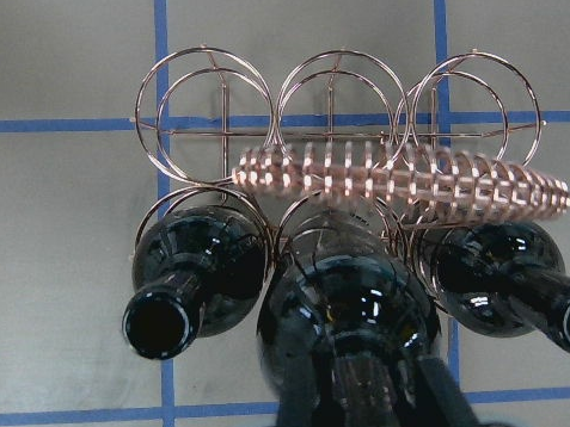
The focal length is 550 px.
the point at (86,416) distance from viewpoint: 47.3 cm
distance from camera to the point at (158,336): 21.2 cm
front-most of the point at (328,310), the point at (257,6): The point at (328,310)
the point at (176,159) z distance from camera: 46.5 cm
camera-to-point at (238,140) distance: 46.4 cm
camera depth of the point at (8,376): 47.3 cm
